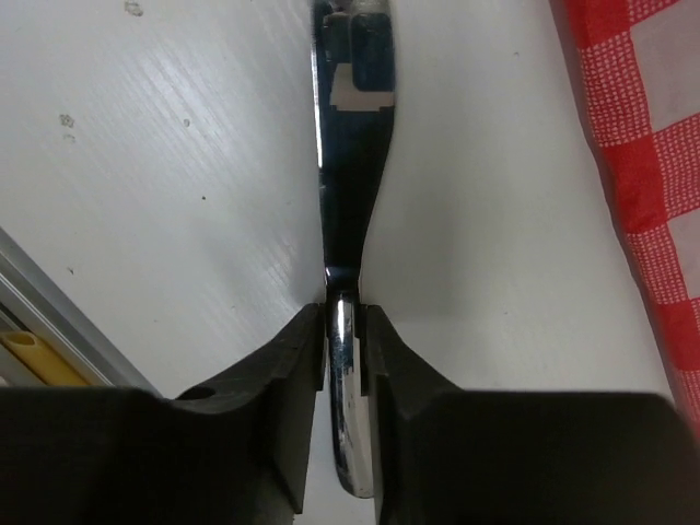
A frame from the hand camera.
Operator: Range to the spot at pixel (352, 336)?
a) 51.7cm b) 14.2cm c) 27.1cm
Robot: b
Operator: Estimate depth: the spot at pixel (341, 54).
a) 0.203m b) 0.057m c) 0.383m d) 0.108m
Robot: d
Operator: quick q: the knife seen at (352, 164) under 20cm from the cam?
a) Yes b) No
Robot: a
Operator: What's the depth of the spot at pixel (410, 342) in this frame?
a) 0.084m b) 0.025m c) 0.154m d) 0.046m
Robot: c
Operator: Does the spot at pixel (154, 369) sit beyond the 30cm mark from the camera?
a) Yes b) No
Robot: b
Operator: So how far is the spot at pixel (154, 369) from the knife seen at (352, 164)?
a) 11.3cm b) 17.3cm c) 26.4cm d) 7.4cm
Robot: a
